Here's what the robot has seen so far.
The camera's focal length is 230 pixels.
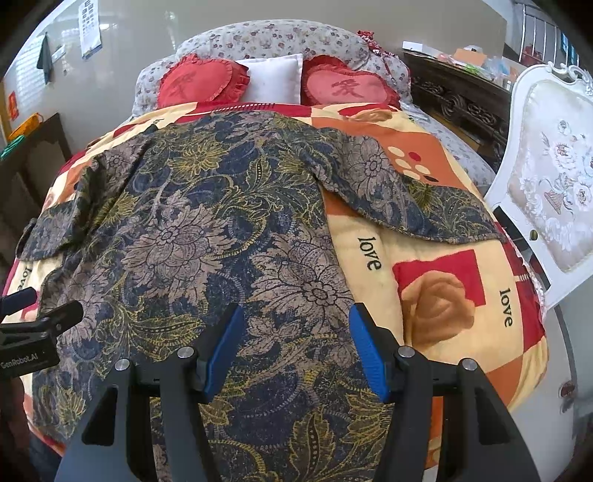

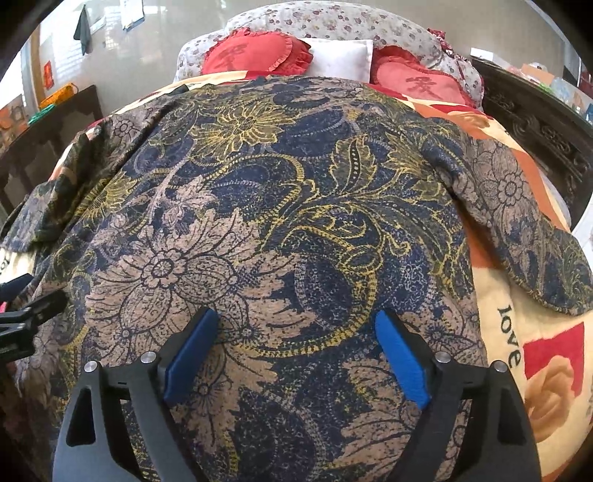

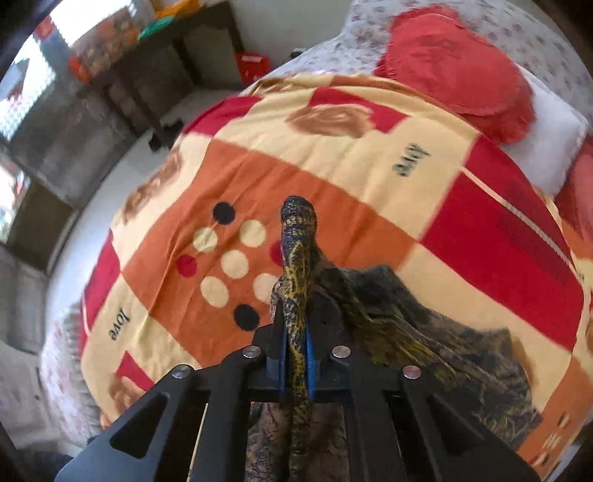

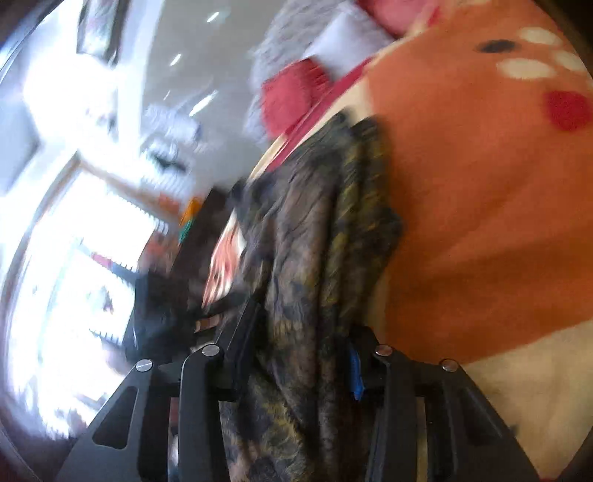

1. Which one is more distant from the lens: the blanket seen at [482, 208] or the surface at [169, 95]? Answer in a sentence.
That would be the surface at [169, 95].
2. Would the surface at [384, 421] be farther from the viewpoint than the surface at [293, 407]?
no
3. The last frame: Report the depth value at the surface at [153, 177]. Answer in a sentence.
The depth is 1929 mm.
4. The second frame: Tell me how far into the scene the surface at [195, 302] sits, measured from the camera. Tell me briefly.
Around 107 mm.
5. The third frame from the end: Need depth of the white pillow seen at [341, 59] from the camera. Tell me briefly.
Depth: 523 mm.
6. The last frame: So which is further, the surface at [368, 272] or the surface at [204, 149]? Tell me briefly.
Probably the surface at [204, 149].
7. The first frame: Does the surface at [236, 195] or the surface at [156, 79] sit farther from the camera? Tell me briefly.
The surface at [156, 79].
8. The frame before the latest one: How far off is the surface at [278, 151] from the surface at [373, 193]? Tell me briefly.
~121 mm
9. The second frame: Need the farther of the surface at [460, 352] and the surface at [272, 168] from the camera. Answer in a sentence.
I think the surface at [272, 168].
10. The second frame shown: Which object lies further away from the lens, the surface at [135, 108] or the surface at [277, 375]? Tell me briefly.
Probably the surface at [135, 108].
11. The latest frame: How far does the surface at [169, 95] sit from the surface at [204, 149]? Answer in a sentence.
That's roughly 539 mm.
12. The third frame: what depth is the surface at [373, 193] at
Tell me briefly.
About 214 mm from the camera.
